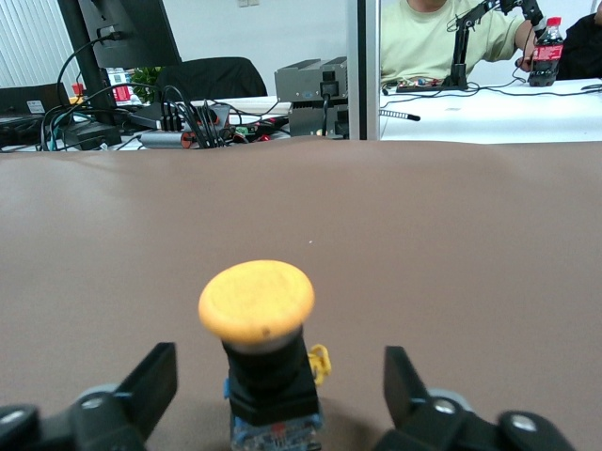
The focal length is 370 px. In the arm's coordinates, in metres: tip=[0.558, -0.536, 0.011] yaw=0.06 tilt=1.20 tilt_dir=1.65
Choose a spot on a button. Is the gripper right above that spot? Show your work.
Button: pixel (257, 300)
Spot straight below the gripper: (285, 392)
Error right in the picture ≈ 0.000 m
Error up in the picture ≈ -0.027 m, ignoring height (the point only appears above the landing spot because of the viewpoint)
Picture right, in the arm's axes = (cos(yaw), sin(yaw)) = (cos(0.06), sin(0.06)) = (0.998, 0.060)
Picture up, in the arm's axes = (-sin(yaw), cos(yaw)) = (-0.060, 0.998)
Move = error right × picture right + error up × picture up = 0.000 × (0.998, 0.060) + (-0.027) × (-0.060, 0.998) = (0.002, -0.027) m
New position = tip + move = (0.558, -0.536) + (0.002, -0.027) = (0.560, -0.563) m
Length of the move = √(0.002² + (-0.027)²) = 0.027 m
Lined up (within 0.02 m)? 0.027 ≥ 0.02, so no
